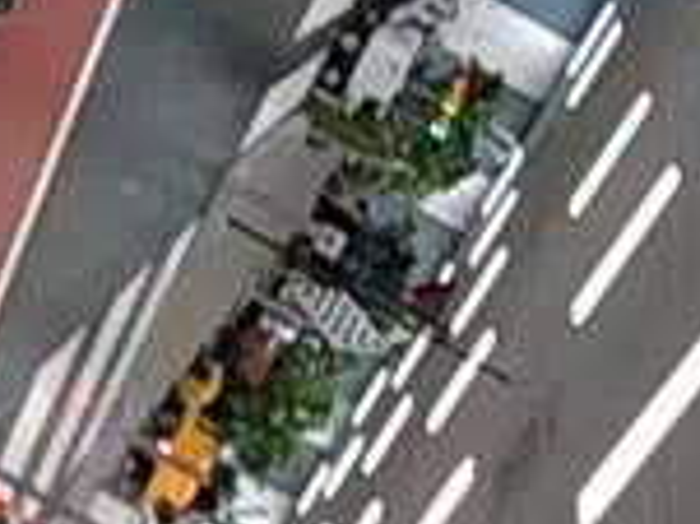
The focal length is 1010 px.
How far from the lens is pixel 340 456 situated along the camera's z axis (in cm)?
1028.4

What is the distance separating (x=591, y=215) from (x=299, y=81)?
104.49 inches

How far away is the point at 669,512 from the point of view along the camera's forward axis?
4008 millimetres

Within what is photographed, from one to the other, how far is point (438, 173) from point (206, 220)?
10.503 feet

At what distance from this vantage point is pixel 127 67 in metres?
3.871

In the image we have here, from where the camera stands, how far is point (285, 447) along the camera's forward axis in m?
10.133

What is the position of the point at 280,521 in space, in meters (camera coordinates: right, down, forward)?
(-0.706, 2.666, 10.273)

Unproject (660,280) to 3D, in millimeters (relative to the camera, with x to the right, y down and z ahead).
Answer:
(1782, 108, 5723)

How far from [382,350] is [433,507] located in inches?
106.90

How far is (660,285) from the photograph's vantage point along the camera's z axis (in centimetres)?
568.7

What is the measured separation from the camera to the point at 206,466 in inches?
385.44

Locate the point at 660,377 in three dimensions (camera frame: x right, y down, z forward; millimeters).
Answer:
(1535, 575, 4928)

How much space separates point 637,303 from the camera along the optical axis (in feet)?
19.477

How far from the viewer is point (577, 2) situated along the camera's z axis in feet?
43.308

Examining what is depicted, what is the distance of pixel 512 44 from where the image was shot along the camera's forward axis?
13.275 metres

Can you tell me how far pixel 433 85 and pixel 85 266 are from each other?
21.373 feet
